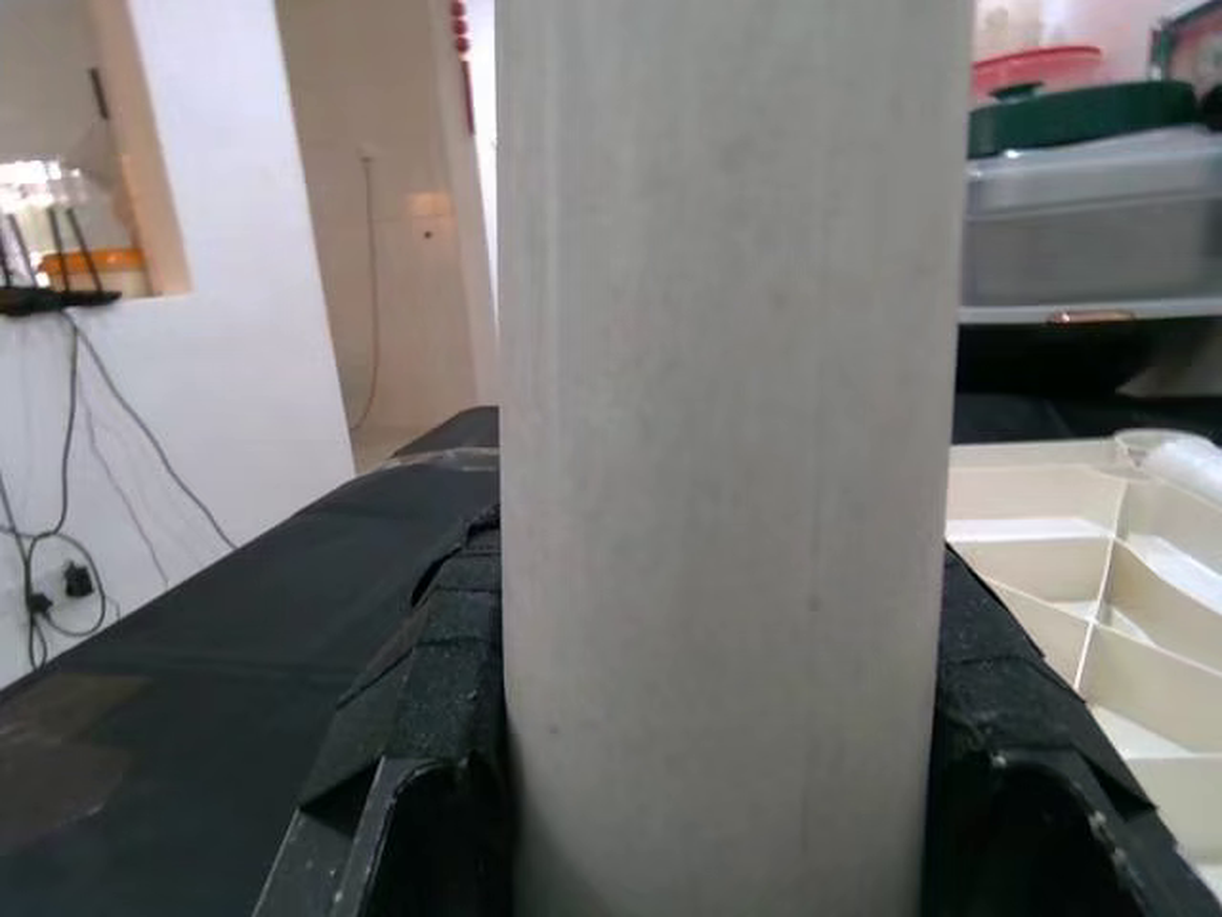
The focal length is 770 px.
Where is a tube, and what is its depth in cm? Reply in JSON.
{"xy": [726, 383], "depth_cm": 5.5}
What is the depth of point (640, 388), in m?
0.055
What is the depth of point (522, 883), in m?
0.064
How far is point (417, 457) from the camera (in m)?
0.727
